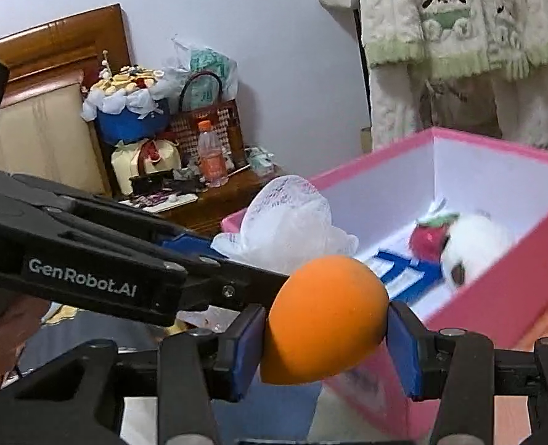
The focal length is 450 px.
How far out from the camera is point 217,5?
1.330m

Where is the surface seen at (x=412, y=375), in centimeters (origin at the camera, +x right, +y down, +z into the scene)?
(3.2, 3.7, 10.2)

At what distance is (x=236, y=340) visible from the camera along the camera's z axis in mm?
115

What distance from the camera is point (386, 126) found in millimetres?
1036

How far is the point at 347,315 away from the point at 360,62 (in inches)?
62.03

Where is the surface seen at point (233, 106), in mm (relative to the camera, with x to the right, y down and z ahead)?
(-125, -344, 1340)

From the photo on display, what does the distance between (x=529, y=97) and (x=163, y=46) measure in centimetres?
109.2

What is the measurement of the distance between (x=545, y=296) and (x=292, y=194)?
26.5cm

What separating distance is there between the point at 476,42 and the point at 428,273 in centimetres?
72.9

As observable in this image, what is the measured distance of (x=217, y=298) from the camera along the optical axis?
0.159 meters

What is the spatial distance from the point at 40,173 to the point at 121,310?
1219mm

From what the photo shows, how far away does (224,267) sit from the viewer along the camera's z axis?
15.9 centimetres

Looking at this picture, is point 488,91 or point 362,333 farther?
point 488,91

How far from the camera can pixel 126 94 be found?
1114 mm

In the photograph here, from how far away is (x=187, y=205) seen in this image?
44.53 inches

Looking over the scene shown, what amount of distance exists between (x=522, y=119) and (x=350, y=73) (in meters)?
0.657

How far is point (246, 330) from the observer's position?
124mm

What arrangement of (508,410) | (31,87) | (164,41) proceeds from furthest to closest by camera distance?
(164,41) → (31,87) → (508,410)

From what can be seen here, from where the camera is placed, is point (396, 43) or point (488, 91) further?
point (488, 91)

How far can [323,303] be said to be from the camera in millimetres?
132

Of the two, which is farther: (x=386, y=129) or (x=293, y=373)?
(x=386, y=129)

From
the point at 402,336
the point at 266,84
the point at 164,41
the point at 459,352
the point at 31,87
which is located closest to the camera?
the point at 459,352

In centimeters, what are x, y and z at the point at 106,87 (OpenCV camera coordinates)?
(-45.1, -35.4, 113.3)
